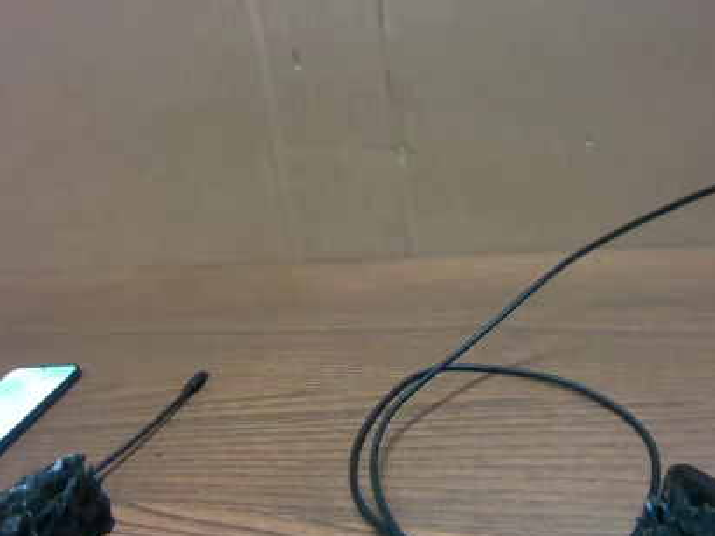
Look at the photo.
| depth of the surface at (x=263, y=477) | 37 centimeters |
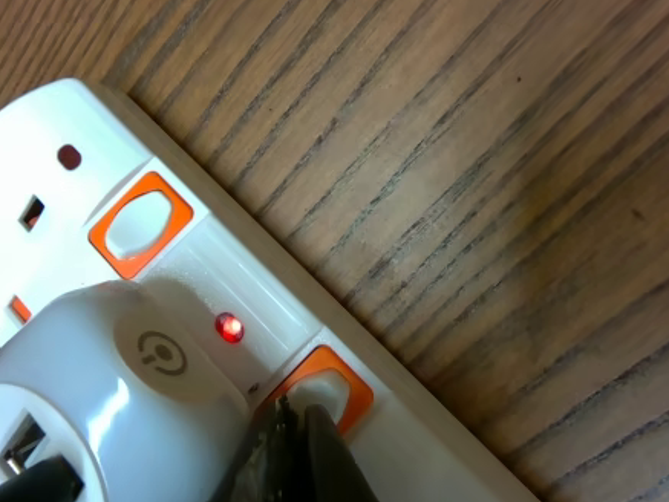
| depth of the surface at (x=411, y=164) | 11 centimeters |
